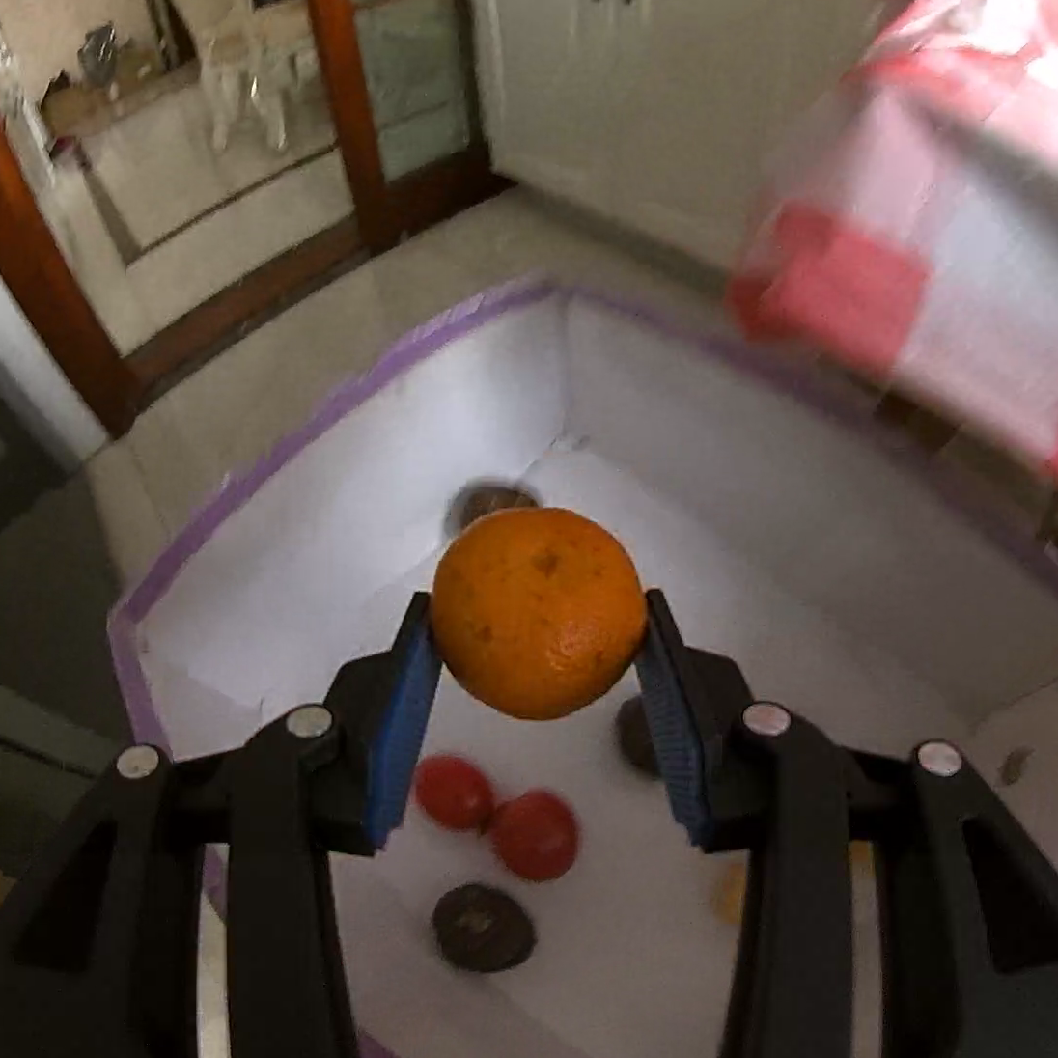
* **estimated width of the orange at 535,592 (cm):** 4.1
